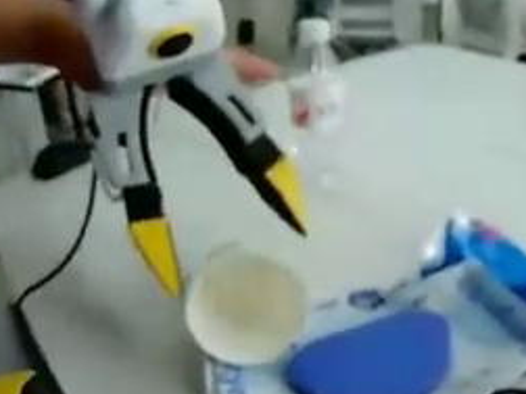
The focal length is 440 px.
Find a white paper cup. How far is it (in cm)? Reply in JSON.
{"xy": [247, 307], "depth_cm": 25.7}
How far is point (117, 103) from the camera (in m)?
0.247
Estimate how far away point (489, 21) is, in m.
2.329
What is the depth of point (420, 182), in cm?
48.6
